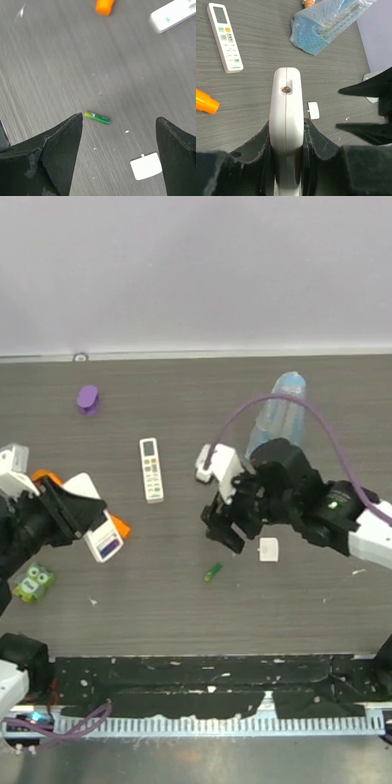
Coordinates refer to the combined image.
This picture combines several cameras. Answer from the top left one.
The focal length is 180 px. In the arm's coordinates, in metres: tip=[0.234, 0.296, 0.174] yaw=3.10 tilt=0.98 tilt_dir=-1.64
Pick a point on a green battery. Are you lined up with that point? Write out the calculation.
Green battery: at (97, 118)
Where the gripper would land if lowered vertically: (115, 117)
Gap right in the picture ≈ -0.030 m
Gap up in the picture ≈ -0.002 m
Picture right, in the arm's axes = (cos(yaw), sin(yaw)) = (cos(3.10), sin(3.10)) = (-0.999, 0.042)
Picture up, in the arm's axes = (-sin(yaw), cos(yaw)) = (-0.042, -0.999)
Move = gap right × picture right + gap up × picture up = -0.030 × (-0.999, 0.042) + (-0.002) × (-0.042, -0.999) = (0.030, 0.001) m
Goal = tip + move = (0.234, 0.296) + (0.030, 0.001) = (0.264, 0.297) m
Length of the move = √(0.030² + 0.001²) = 0.030 m
Lined up (within 0.02 m)? 0.030 ≥ 0.02, so no
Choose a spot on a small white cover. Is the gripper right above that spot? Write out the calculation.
Small white cover: at (146, 166)
Where the gripper would land if lowered vertically: (115, 117)
Gap right in the picture ≈ 0.055 m
Gap up in the picture ≈ -0.084 m
Picture right, in the arm's axes = (cos(yaw), sin(yaw)) = (cos(3.10), sin(3.10)) = (-0.999, 0.042)
Picture up, in the arm's axes = (-sin(yaw), cos(yaw)) = (-0.042, -0.999)
Move = gap right × picture right + gap up × picture up = 0.055 × (-0.999, 0.042) + (-0.084) × (-0.042, -0.999) = (-0.051, 0.086) m
Goal = tip + move = (0.234, 0.296) + (-0.051, 0.086) = (0.183, 0.382) m
Length of the move = √((-0.051)² + 0.086²) = 0.100 m
Lined up (within 0.02 m)? 0.100 ≥ 0.02, so no
